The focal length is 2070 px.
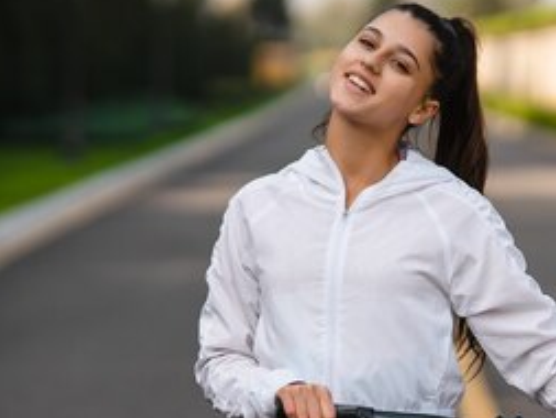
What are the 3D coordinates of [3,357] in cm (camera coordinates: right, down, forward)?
(-162, 88, 1231)

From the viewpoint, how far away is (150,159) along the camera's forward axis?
35779 millimetres

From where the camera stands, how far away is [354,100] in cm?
351

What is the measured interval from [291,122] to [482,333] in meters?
65.8

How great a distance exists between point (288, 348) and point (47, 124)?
42.7 metres

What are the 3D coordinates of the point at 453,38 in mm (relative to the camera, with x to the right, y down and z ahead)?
(307, -298, 3606)

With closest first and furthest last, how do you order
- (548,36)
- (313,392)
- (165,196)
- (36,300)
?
(313,392)
(36,300)
(165,196)
(548,36)

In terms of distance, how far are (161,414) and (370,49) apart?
683 cm

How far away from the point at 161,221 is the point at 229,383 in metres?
20.0

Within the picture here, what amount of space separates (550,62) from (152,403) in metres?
69.6

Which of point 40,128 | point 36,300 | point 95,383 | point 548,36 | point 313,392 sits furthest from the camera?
point 548,36

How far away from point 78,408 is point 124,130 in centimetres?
3628

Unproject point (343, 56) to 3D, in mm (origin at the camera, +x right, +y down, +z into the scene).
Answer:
(112, -261, 3526)

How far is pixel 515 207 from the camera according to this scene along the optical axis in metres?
25.5

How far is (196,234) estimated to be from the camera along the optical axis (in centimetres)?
2161

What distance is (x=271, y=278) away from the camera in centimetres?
359

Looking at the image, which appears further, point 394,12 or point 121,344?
point 121,344

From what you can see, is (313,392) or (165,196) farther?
(165,196)

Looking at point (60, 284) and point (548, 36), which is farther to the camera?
point (548, 36)

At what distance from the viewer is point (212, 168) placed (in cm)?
3636

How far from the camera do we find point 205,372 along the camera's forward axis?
3.65 meters

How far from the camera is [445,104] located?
3.72 m

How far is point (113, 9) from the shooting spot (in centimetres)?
6399
